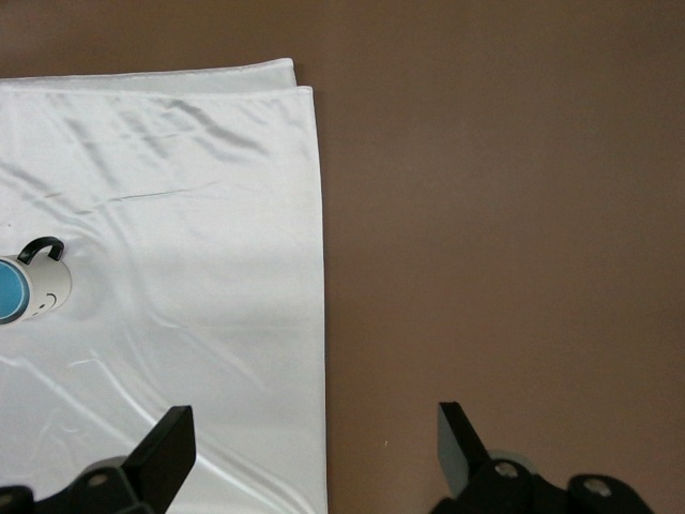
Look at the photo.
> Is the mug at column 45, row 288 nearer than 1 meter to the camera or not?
Yes
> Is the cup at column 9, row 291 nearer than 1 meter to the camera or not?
Yes
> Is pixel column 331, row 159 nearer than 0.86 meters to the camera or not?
Yes
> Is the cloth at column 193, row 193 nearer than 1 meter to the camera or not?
Yes
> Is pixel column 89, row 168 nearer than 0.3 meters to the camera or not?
No
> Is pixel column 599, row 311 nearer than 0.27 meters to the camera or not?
No
